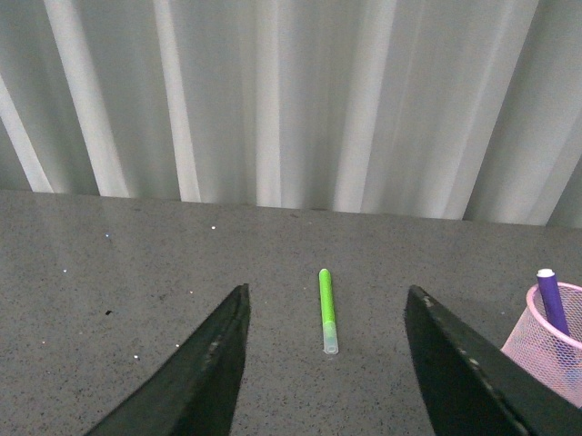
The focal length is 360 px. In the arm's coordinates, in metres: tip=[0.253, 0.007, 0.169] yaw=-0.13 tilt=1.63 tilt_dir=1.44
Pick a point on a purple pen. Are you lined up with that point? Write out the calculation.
Purple pen: at (546, 277)
Going straight down, the gripper lands: below the picture
Offset right in the picture ~ 0.247 m
Offset up in the picture ~ 0.209 m
Picture right, in the arm's axes = (cos(yaw), sin(yaw)) = (cos(-0.13), sin(-0.13)) = (0.992, -0.130)
Picture up, in the arm's axes = (-sin(yaw), cos(yaw)) = (0.130, 0.992)
Move = offset right * picture right + offset up * picture up = 0.247 * (0.992, -0.130) + 0.209 * (0.130, 0.992) = (0.272, 0.175) m
New position = tip + move = (0.253, 0.007) + (0.272, 0.175) = (0.525, 0.182) m
Length of the move = sqrt(0.272**2 + 0.175**2) = 0.323 m
Lined up (within 0.02 m)? 0.323 >= 0.02, so no
